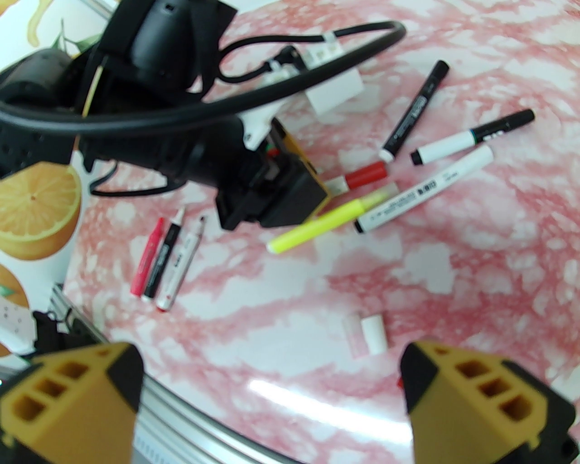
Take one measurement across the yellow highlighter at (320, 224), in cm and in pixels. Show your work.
Physical span ≈ 13.2 cm
Endpoints: (268, 250), (398, 188)
Span in the image = sqrt((398 - 268)^2 + (250 - 188)^2) = 144 px
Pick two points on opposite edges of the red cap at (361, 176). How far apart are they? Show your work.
Physical span ≈ 3.8 cm
Endpoints: (346, 182), (386, 167)
Span in the image = sqrt((386 - 346)^2 + (182 - 167)^2) = 43 px
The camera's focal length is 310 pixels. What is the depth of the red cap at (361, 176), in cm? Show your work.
Distance = focal length * physical span / span in the image = 310 * 3.8 / 43 = 27.4 cm
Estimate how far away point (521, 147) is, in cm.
19.4
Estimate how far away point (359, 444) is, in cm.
18.7
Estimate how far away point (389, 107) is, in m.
0.286
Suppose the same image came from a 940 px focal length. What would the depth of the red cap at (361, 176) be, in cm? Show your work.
Distance = focal length * physical span / span in the image = 940 * 3.8 / 43 = 83.1 cm
